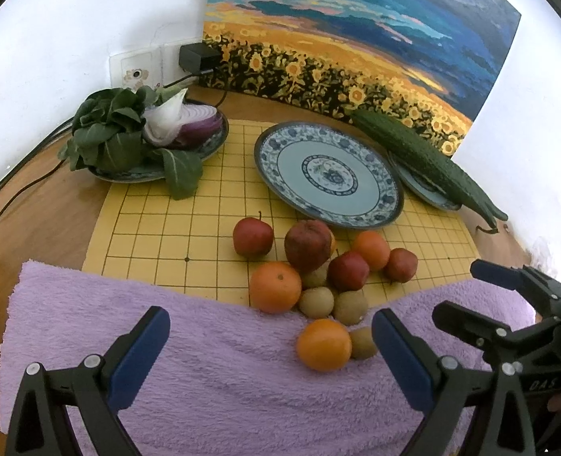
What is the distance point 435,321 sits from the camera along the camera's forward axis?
0.398 ft

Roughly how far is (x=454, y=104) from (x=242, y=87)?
368 millimetres

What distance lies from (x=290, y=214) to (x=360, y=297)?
10.0cm

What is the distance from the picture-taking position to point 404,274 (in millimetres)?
187

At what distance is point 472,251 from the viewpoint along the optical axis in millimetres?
263

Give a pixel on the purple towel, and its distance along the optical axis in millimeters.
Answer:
[199,385], 118 millimeters

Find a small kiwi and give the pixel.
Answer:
(364, 342)

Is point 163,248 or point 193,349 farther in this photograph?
point 163,248

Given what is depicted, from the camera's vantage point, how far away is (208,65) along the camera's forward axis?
30.2cm

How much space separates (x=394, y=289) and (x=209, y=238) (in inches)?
6.65

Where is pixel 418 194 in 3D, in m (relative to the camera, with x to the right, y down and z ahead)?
(0.179, -0.045, 0.279)

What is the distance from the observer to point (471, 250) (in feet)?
0.868

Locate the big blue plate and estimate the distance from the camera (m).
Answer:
[275,153], 0.263 m

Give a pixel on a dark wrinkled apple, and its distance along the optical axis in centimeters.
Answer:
(307, 245), 14.9 centimeters

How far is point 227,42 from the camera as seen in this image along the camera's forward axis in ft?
1.017

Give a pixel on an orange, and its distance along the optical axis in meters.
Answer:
(322, 345), 0.128 meters

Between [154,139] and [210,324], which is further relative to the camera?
[154,139]

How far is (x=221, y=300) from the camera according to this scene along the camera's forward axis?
6.45 inches

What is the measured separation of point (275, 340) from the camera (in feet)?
0.479

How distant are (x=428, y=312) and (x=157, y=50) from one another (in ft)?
1.615

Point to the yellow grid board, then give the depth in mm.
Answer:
(151, 229), 184 mm

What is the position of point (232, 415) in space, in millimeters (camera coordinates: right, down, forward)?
(-27, 111, 112)

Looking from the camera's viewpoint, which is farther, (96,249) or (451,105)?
(451,105)
